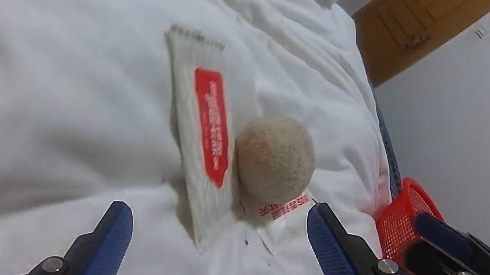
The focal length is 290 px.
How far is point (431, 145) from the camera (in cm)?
135.9
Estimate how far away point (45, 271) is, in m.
0.07
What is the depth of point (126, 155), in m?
0.14
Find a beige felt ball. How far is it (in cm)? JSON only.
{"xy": [273, 149], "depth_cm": 20.0}
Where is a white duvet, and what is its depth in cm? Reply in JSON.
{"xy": [9, 76], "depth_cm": 8.6}
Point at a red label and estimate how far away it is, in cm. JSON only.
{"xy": [210, 89], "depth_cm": 19.6}
